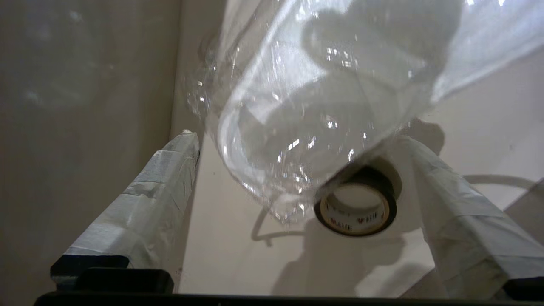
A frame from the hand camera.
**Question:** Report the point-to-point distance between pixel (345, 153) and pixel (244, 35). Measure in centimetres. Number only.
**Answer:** 10.1

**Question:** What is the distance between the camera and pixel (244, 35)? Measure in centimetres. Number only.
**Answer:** 18.1

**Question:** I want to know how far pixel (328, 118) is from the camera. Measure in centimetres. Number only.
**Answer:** 16.6

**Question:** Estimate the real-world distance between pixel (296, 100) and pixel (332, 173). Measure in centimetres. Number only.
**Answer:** 5.3

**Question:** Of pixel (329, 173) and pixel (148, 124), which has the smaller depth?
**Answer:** pixel (329, 173)

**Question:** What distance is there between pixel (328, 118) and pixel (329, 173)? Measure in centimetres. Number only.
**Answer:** 3.6

